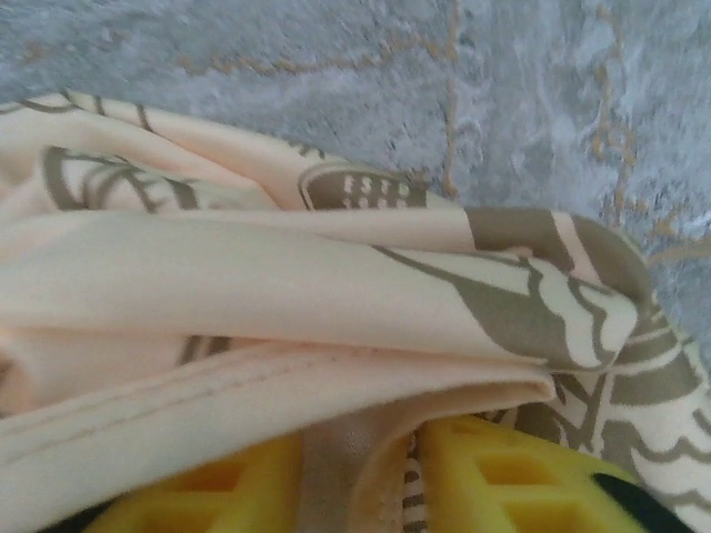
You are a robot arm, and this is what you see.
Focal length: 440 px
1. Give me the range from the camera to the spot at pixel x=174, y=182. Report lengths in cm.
Approximately 10 centimeters
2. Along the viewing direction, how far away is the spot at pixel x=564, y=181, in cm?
Approximately 11 centimeters
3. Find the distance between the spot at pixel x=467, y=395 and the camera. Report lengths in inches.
Approximately 3 inches
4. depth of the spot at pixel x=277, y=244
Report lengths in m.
Approximately 0.07 meters
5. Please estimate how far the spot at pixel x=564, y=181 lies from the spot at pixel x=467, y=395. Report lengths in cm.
Approximately 6 centimeters
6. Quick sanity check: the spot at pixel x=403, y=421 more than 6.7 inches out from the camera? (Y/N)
N
